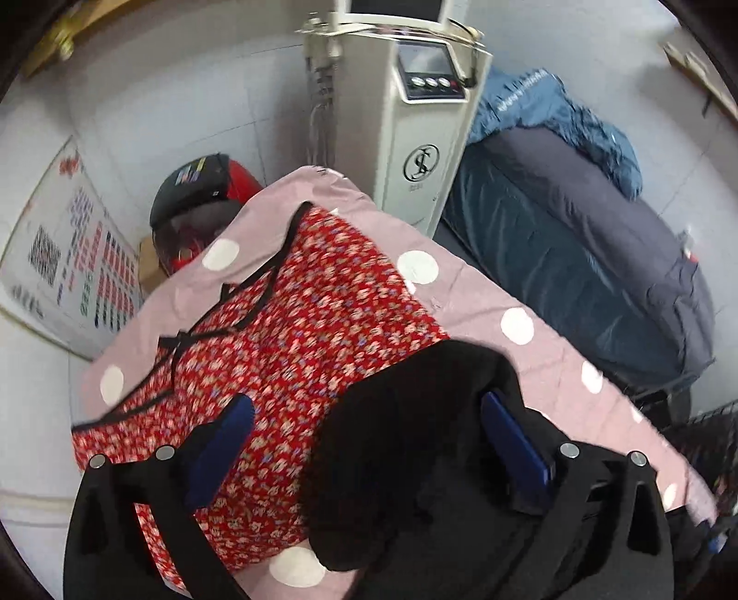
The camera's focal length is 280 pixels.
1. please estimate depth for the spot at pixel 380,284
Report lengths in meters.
0.327 m
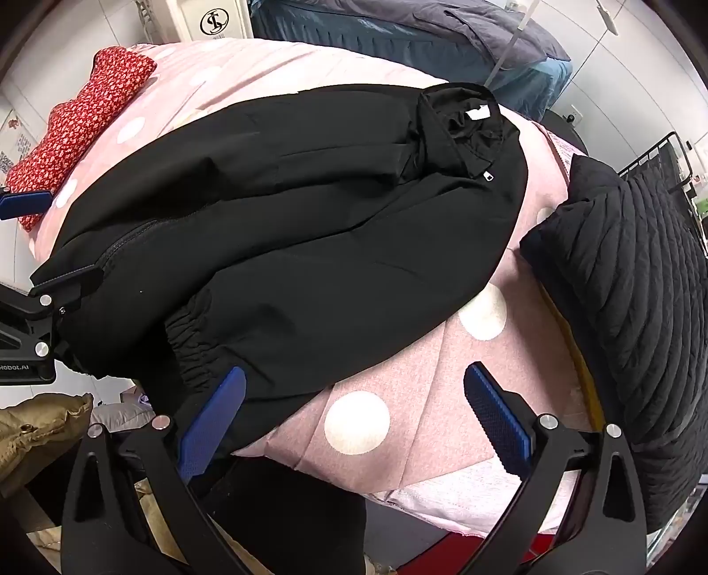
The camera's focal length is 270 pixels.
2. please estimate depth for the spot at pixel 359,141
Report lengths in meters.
0.261 m
